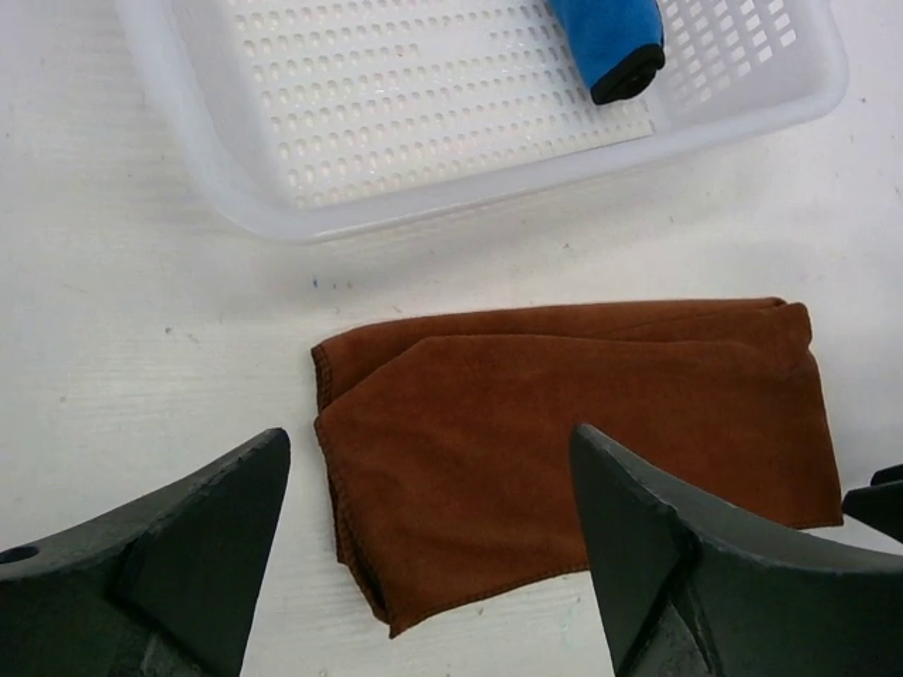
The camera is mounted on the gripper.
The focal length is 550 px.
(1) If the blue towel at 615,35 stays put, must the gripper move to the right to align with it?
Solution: yes
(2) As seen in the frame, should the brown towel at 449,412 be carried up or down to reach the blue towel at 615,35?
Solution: up
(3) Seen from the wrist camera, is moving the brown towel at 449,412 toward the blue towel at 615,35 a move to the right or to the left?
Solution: right
